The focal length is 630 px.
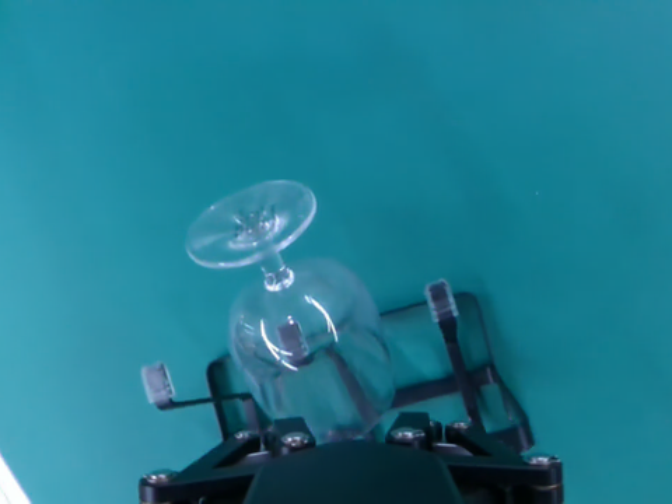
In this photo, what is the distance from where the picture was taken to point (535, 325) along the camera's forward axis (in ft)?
1.437

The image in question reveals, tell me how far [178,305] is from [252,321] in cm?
15.8

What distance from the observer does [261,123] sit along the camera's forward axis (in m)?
0.468

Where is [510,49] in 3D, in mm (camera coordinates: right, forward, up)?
(123, 444, 142)

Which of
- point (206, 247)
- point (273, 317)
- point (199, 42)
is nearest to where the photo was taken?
point (206, 247)

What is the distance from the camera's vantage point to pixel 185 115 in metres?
0.477

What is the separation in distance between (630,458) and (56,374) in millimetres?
421

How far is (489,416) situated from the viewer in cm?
43.9

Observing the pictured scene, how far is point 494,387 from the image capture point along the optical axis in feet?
1.437

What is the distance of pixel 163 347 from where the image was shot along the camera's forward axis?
476 millimetres

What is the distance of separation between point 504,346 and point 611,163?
147 mm

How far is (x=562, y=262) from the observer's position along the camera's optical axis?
437 mm

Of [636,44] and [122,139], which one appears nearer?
[636,44]

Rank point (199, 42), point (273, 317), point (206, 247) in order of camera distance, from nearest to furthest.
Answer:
point (206, 247), point (273, 317), point (199, 42)

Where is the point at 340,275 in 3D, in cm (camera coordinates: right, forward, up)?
(0.3, 35.3, -1.3)

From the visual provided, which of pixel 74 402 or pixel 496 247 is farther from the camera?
pixel 74 402

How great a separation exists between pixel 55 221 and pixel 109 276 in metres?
0.060

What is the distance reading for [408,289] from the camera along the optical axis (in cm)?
45.1

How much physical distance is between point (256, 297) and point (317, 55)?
8.30 inches

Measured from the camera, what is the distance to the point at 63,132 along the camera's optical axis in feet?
1.606

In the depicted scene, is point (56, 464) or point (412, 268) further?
point (56, 464)

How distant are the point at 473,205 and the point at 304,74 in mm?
155

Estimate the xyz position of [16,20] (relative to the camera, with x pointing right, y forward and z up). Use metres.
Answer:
(-0.244, 0.496, 0.177)
